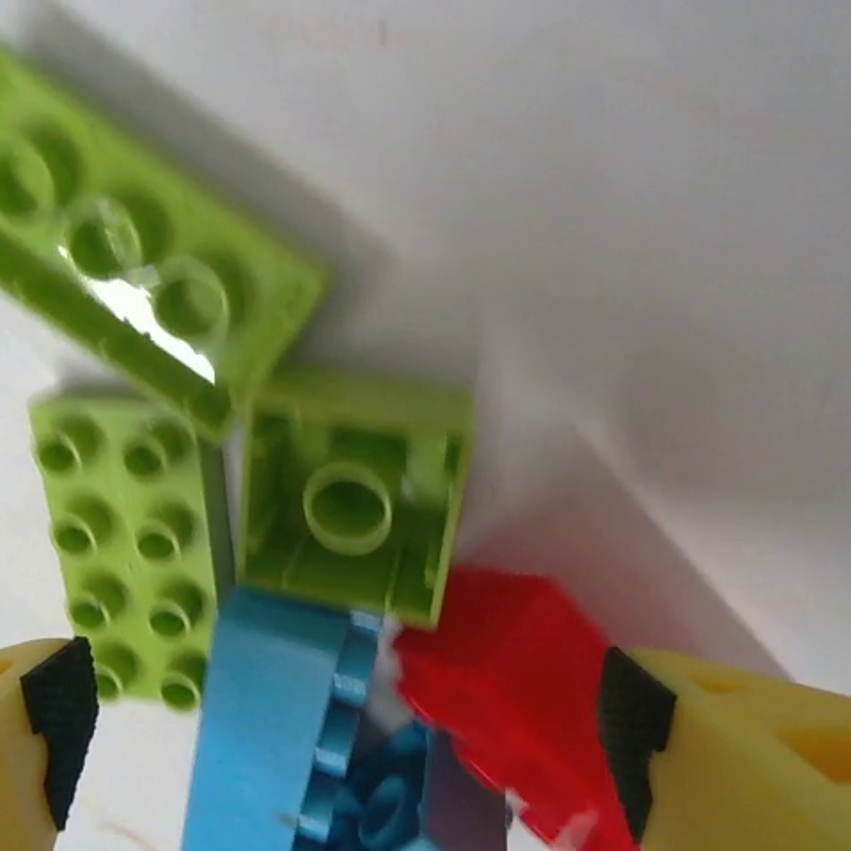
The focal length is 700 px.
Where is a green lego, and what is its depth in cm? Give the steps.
Location: (84, 222)
Edges: (35, 311), (149, 148)
Span in the image = √((149 - 35)² + (311 - 148)²) = 199 px
Physical span ≈ 3.1 cm
Depth = focal length · physical span / span in the image = 700 · 3.1 / 199 = 10.9 cm
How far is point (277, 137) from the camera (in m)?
0.107
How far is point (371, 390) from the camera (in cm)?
10.8
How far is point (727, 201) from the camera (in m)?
0.098
